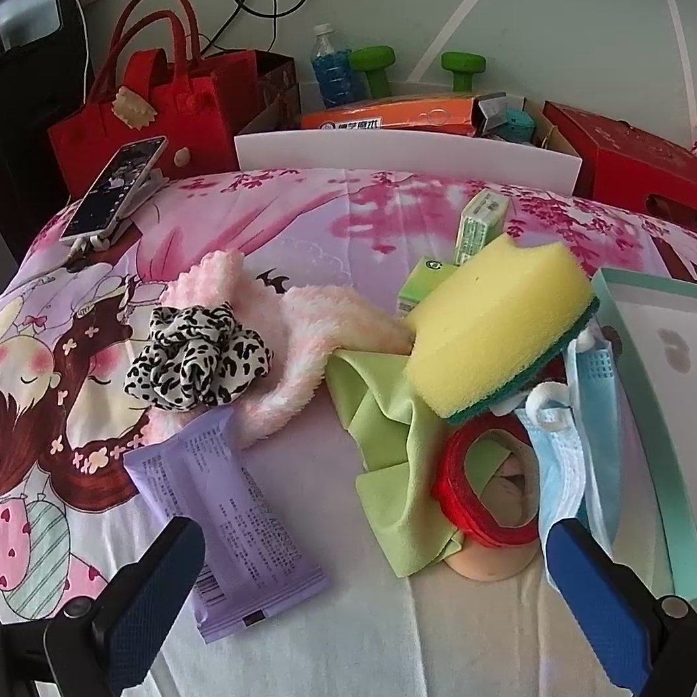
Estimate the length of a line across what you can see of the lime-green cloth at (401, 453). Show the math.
Real size ≈ 10.0 cm
Edge pixels: (373, 353), (431, 562)
Size in the image = √((431 − 373)² + (562 − 353)²) = 217 px
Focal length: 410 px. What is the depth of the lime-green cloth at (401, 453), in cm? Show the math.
Distance = focal length × real size / size in the image = 410 × 10.0 / 217 = 18.9 cm
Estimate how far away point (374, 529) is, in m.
0.174
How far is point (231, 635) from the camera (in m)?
0.154
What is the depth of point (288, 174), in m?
0.379
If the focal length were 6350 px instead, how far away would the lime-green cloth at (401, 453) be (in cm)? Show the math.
Distance = focal length × real size / size in the image = 6350 × 10.0 / 217 = 292.6 cm
